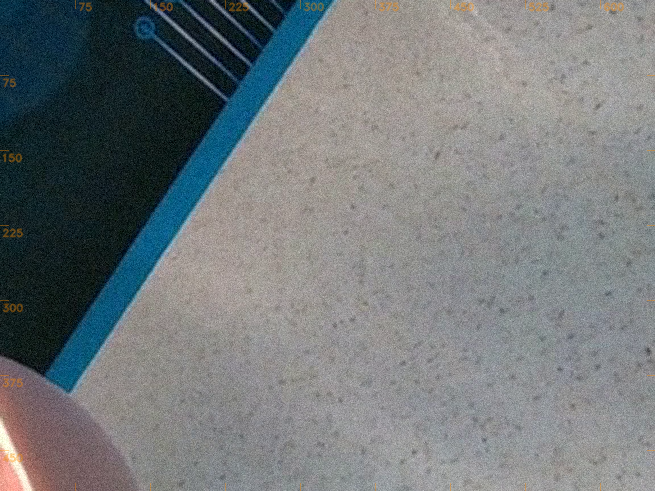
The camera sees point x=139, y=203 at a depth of 75.4 centimetres.
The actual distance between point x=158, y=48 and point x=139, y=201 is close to 12.7 centimetres.
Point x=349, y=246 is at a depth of 53.7 centimetres.
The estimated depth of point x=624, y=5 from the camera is 50.1 centimetres.
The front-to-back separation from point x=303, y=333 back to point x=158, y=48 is 21.9 centimetres.
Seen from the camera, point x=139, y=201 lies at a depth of 75.4 centimetres.
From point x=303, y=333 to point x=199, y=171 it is 27.5 centimetres.
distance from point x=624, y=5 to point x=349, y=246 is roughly 19.3 centimetres
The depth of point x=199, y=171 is 75.2 centimetres.
